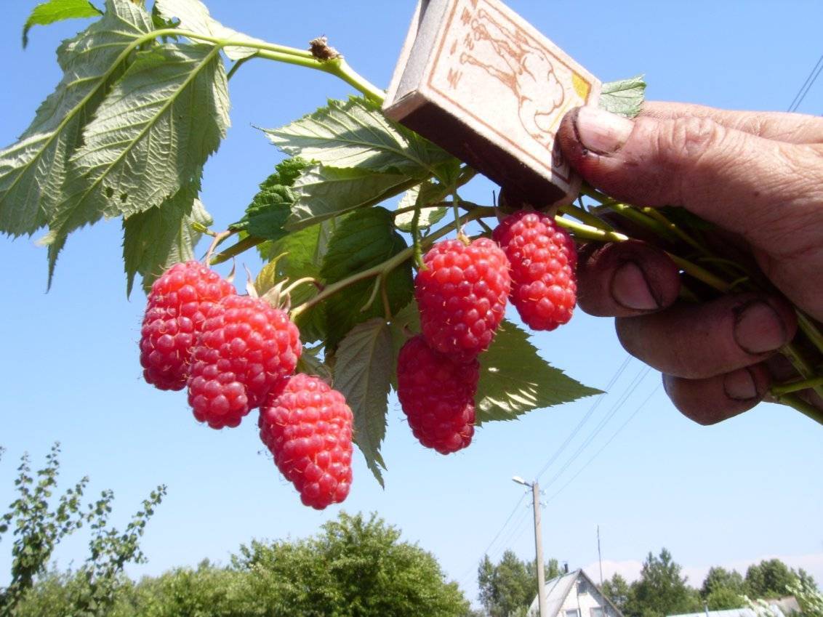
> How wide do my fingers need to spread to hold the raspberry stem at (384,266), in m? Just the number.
0.003
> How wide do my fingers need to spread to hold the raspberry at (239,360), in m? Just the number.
0.023
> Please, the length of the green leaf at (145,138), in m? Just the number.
0.082
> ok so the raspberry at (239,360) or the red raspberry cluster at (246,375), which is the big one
red raspberry cluster
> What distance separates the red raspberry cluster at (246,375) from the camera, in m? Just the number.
0.287
